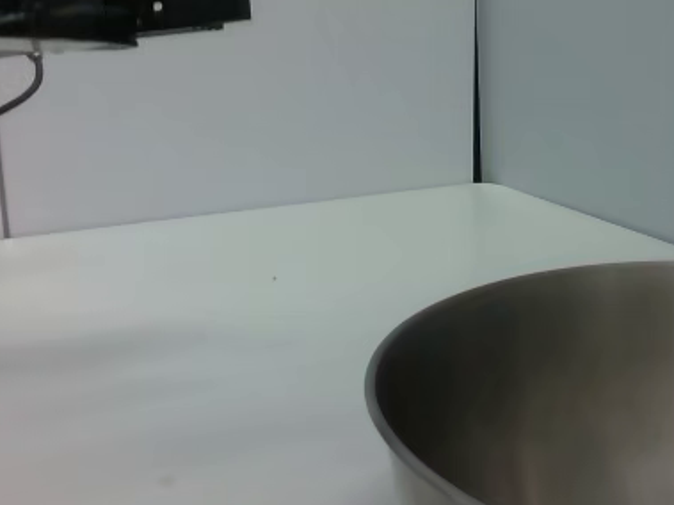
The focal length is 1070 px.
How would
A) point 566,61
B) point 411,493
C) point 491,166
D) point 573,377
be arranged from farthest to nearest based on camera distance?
point 491,166 > point 566,61 > point 573,377 > point 411,493

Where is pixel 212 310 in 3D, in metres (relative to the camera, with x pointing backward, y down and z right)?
(-0.659, 0.034, -0.074)

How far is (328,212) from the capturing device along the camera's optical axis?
2.942ft

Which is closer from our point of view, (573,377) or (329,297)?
(573,377)

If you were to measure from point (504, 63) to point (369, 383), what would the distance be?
2.221ft

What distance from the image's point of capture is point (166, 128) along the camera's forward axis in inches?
34.39

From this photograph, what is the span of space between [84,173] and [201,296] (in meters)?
0.223

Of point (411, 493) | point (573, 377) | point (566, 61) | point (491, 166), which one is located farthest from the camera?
point (491, 166)

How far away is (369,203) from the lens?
0.930 metres

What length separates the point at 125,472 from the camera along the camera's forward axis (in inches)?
18.04

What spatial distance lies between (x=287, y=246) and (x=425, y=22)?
10.45 inches

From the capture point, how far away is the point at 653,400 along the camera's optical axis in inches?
15.07

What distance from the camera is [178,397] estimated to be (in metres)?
0.529

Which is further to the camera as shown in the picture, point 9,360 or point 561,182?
point 561,182

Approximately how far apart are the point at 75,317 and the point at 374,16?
1.310 ft

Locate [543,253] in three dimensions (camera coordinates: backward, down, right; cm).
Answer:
(-75.4, 0.1, 14.6)

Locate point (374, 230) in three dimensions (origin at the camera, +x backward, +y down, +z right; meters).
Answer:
(-0.838, -0.017, 0.029)

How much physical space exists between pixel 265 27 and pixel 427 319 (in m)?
0.577

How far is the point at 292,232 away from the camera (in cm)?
84.0

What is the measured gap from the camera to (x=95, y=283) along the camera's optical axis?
72.2 centimetres

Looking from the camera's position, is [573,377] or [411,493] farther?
[573,377]

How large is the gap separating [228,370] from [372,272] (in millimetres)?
187

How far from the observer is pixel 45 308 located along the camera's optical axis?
67.4 cm
